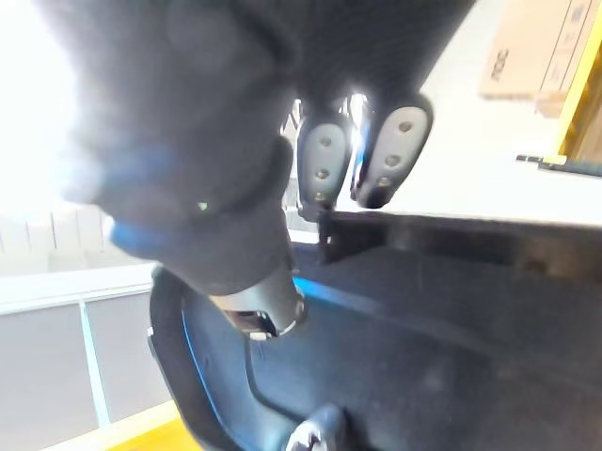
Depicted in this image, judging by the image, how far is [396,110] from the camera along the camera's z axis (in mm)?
68

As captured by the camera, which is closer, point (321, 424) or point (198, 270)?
point (198, 270)

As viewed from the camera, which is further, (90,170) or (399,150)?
(399,150)

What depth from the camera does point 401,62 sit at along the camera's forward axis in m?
0.055

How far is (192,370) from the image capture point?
28.9 cm

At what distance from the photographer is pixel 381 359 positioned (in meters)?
0.134

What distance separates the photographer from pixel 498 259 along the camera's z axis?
0.103 metres

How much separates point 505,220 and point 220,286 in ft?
0.319

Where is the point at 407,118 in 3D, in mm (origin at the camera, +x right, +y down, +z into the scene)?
(29, -29, 70)

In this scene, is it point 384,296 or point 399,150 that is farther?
point 384,296

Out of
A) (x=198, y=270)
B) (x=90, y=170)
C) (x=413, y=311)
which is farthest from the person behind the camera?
(x=413, y=311)

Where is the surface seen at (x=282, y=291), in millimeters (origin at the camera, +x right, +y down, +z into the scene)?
(-3, 19, 98)

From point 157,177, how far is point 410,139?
0.063 m

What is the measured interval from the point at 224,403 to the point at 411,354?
0.219 meters

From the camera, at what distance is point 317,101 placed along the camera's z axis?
0.213 ft

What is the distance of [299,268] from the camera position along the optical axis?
0.159m

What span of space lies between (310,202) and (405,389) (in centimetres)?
9.9

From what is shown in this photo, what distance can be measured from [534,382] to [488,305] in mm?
28

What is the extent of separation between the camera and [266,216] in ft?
0.231

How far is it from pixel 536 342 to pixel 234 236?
107 mm

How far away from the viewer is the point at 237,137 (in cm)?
6.0

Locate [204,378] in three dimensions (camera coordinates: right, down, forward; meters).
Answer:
(-0.087, 0.142, 0.285)

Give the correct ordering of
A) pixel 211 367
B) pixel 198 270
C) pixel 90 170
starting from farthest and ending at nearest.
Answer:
1. pixel 211 367
2. pixel 198 270
3. pixel 90 170
